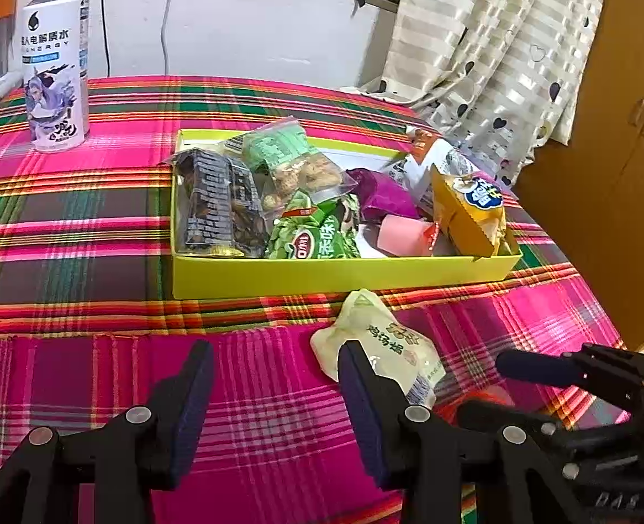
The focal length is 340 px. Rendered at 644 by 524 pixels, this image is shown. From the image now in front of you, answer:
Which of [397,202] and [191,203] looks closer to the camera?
[191,203]

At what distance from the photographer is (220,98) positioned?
16.37 inches

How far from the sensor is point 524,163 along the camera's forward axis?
964 millimetres

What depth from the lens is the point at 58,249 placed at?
17.0cm

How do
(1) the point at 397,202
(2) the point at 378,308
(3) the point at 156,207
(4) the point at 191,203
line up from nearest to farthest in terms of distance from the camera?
(4) the point at 191,203 < (2) the point at 378,308 < (3) the point at 156,207 < (1) the point at 397,202

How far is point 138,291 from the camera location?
17.1 centimetres

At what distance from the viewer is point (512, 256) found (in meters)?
0.26

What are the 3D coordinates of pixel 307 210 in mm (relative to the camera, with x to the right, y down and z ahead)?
(-8, -31, 205)

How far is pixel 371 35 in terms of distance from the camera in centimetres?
68.5

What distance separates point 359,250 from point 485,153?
3.015 ft

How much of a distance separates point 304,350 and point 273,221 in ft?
0.27

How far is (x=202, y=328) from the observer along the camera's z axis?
0.17m

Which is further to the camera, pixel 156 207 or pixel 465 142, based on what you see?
pixel 465 142

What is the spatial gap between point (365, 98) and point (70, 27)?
0.54m

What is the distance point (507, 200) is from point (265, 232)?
40.0 centimetres

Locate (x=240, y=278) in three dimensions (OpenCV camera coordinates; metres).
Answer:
(-0.043, 0.009, 0.177)

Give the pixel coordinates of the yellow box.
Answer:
[332,274]

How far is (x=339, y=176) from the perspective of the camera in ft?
0.82
